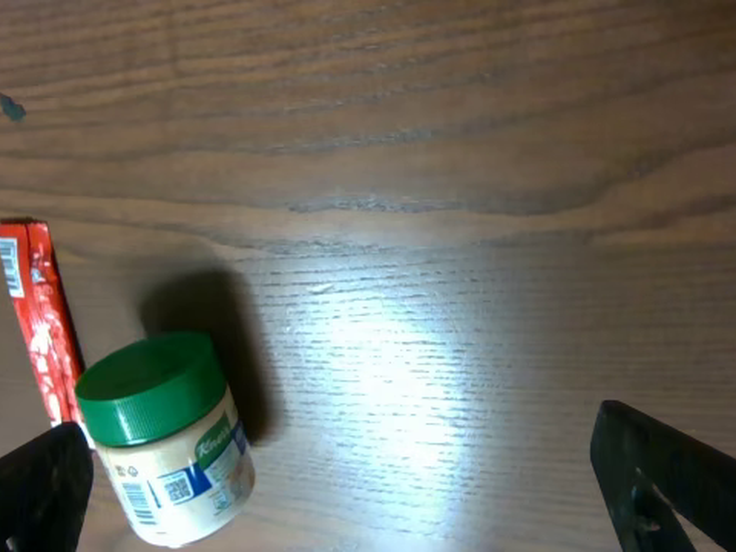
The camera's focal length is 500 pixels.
Input: Point 209,381 and point 48,307: which is further from the camera?
Output: Point 48,307.
Input: Tell me the distance between the camera and point 434,28.
Output: ~0.19 m.
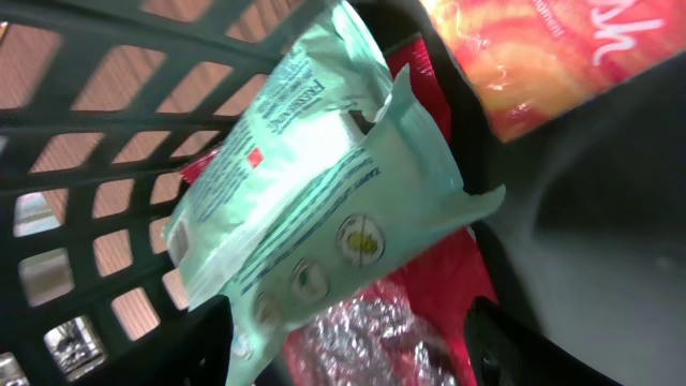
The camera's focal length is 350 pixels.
Input: Point 572,144 and point 26,133: which is further from the camera?
Output: Point 572,144.
Input: Tell me the distance between the camera and point 240,329.
Output: ~0.11 m.
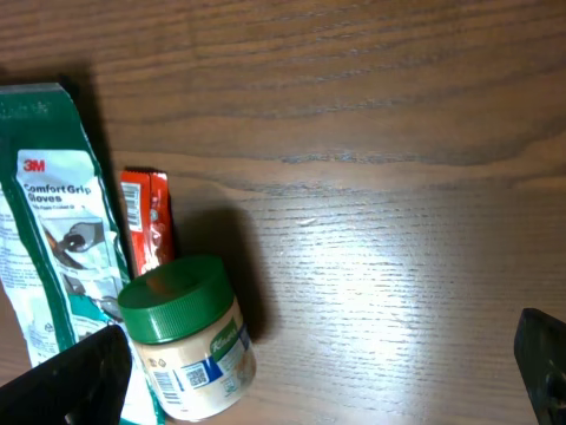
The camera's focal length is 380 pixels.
Input: Point 317,319 and point 155,32: which is further from the camera?
Output: Point 317,319.
Input: Tell me the distance between the camera and point 509,367.
Output: ~0.22 m.
